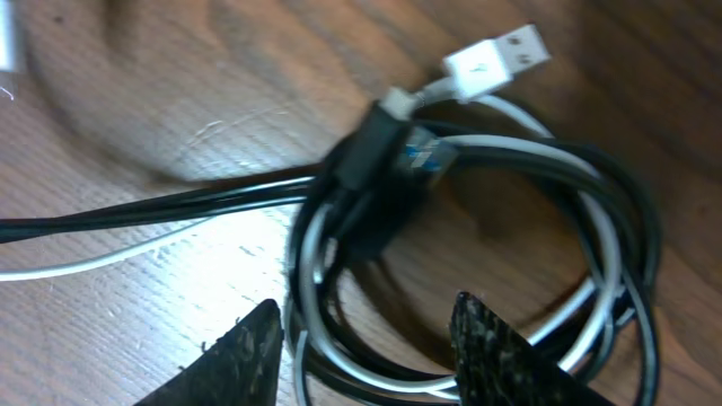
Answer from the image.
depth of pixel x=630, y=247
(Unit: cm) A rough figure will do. 10
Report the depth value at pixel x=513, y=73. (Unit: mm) 106
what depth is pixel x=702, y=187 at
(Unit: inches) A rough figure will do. 4
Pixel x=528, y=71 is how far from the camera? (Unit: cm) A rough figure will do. 11
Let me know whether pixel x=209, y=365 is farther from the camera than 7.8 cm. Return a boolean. false
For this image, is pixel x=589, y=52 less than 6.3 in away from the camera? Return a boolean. true
